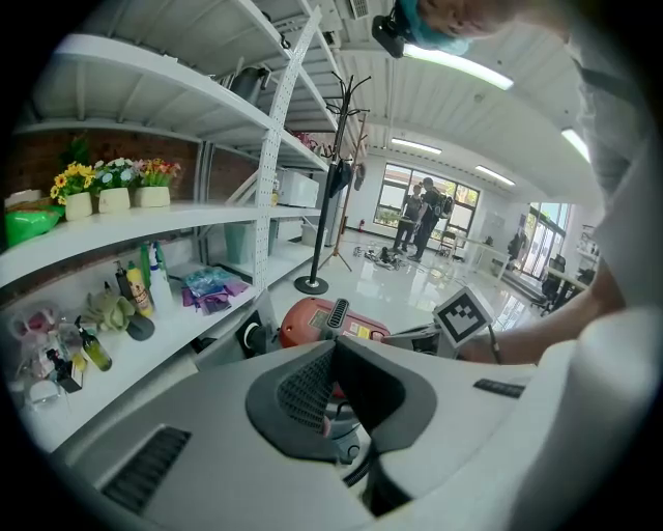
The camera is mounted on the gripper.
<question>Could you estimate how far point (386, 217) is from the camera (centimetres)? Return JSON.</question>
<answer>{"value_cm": 490.3}</answer>
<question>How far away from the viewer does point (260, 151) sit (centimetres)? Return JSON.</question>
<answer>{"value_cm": 102.5}</answer>
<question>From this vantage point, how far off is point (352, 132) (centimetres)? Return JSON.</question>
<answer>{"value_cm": 293.2}</answer>
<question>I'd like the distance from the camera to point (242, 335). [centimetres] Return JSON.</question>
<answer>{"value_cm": 29.8}</answer>
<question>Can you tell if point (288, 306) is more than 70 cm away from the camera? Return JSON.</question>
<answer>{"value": true}</answer>
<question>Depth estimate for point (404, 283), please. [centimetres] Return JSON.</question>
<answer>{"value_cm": 178.0}</answer>
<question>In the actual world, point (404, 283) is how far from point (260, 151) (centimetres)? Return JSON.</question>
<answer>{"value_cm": 197.6}</answer>
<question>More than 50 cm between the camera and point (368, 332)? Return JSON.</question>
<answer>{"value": false}</answer>
